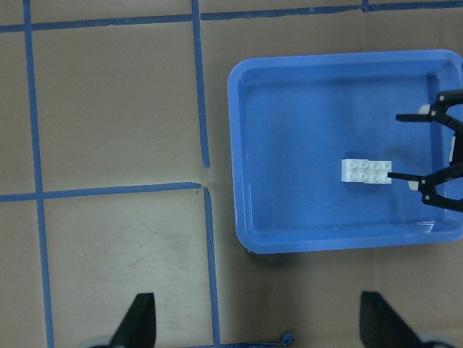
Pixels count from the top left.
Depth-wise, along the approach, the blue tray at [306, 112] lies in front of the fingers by 34.5 cm.
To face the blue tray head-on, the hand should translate 9.1 cm to the right and 11.1 cm up.
